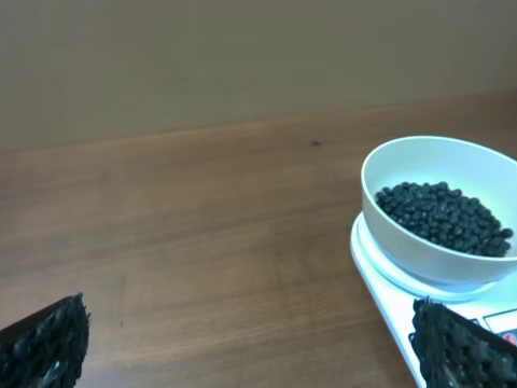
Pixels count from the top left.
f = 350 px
With respect to the gripper, is the scale seen at (505, 305) located on the left or on the right? Reply in plain English.
Answer: Right for the scale seen at (505, 305).
Is the target, the white bowl seen at (419, 160), left or right of where the fingers are? Reply in plain English.
Answer: Right!
Quick check: fingertips to the white bowl seen at (419, 160), along the approach axis, how far? Reply in plain English.
Answer: Looks like 29.3cm.
